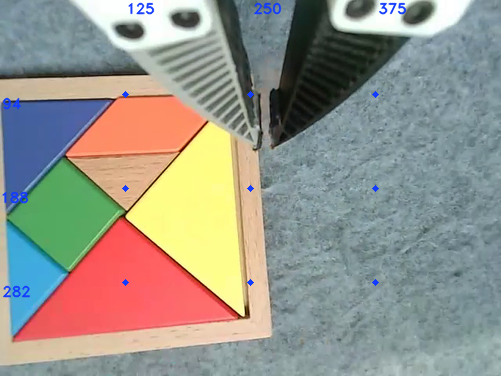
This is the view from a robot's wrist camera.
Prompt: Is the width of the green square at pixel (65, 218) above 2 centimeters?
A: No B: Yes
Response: B

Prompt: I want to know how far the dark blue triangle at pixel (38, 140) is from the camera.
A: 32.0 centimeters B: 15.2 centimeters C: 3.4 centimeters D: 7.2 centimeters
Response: B

